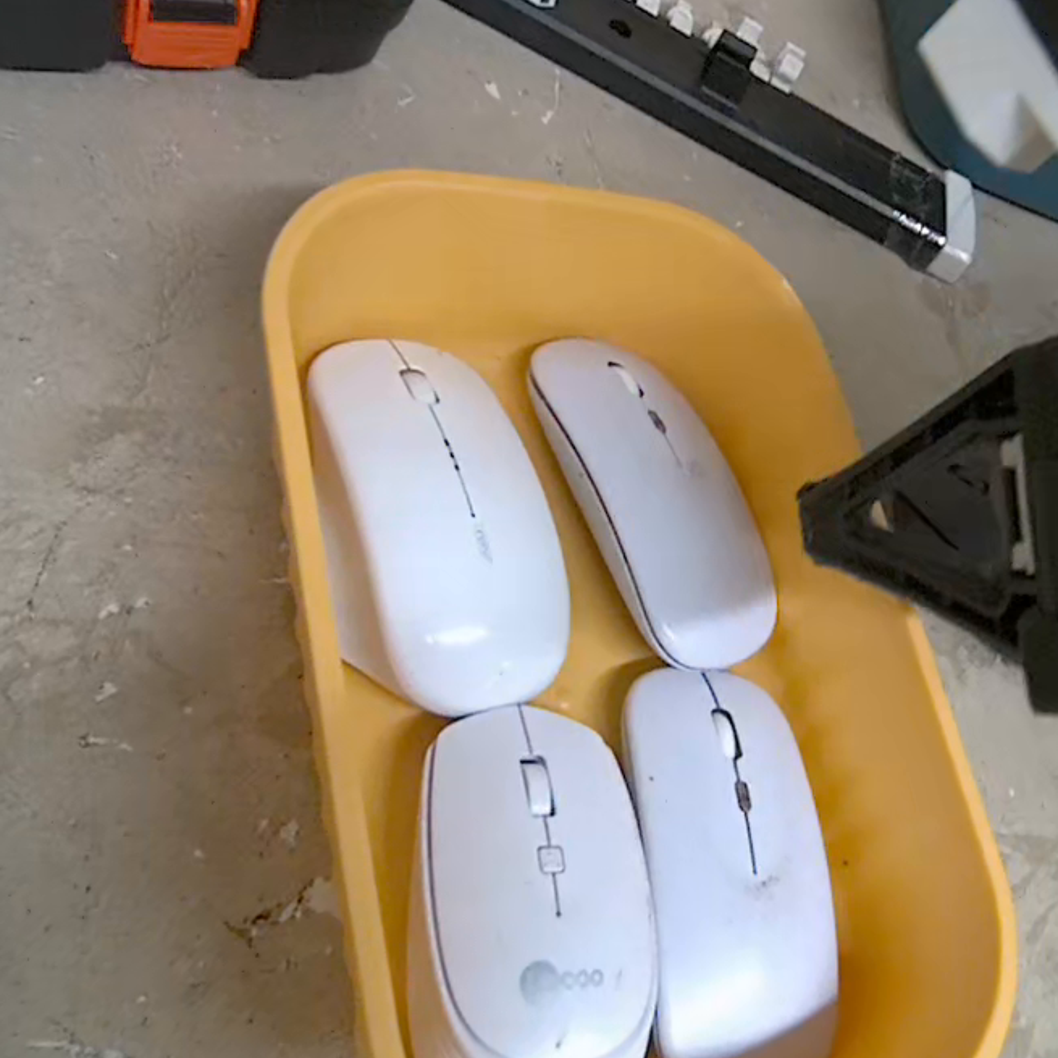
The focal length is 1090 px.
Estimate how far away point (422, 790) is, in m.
0.270
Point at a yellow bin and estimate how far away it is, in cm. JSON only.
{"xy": [478, 267], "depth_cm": 31.7}
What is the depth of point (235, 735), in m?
0.272
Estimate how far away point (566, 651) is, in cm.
30.4
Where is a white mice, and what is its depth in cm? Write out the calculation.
Pixel: (425, 477)
Opposite edges: (410, 341), (469, 713)
Span in pixels = sqrt((469 - 410)^2 + (713 - 341)^2) = 377 px
Physical span: about 10.6 cm
Distance from the camera = focal length * physical span / span in pixels = 1090 * 10.6 / 377 = 30.6 cm
